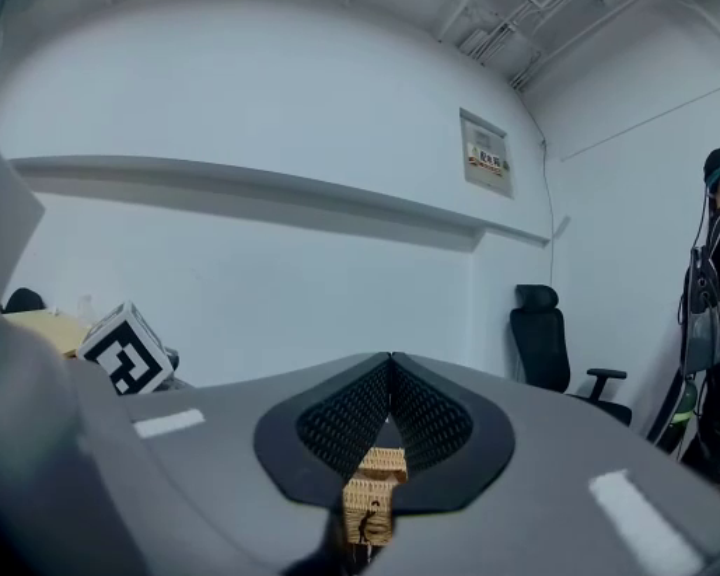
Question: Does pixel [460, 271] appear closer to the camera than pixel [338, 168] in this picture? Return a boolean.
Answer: false

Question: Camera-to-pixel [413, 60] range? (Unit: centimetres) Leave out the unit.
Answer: 80.0

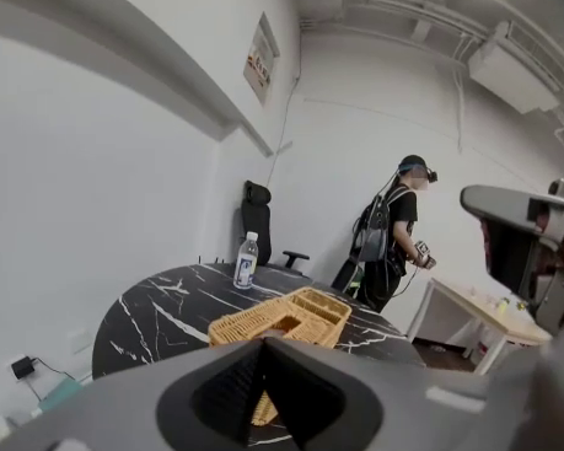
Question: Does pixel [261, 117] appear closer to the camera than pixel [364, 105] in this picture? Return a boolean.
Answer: true

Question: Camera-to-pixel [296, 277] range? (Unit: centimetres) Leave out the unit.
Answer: 78.4

